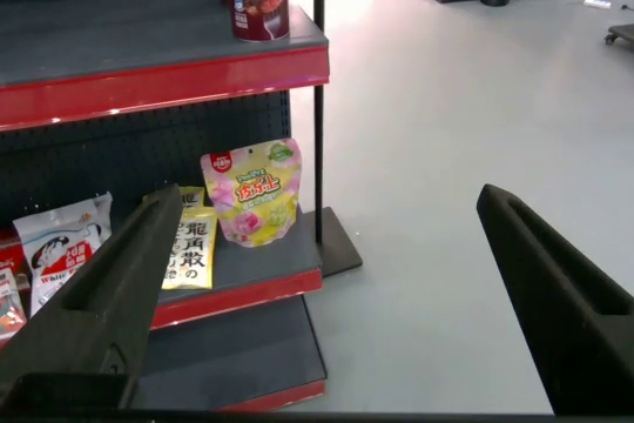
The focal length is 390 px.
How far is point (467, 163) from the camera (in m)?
1.77
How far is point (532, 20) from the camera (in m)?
2.86
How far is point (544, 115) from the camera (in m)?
2.04
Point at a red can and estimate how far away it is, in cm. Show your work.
Position in the image: (267, 25)
Endpoints: (233, 20), (288, 20)
Apparent span = 288 - 233 = 55 px
Actual span ≈ 5.9 cm
Depth = focal length · actual span / apparent span = 390 · 5.9 / 55 = 41.8 cm
